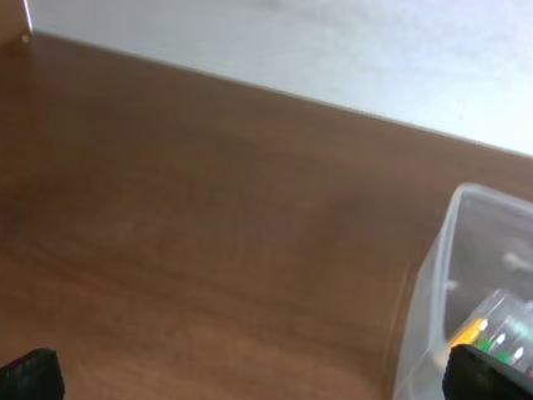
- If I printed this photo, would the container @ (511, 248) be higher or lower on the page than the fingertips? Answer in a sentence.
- In the photo, the container @ (511, 248) appears higher than the fingertips.
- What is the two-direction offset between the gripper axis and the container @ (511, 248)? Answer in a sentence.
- Go 234 mm to the right and 110 mm down.
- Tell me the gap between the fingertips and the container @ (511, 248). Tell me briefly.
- Looks like 361 mm.
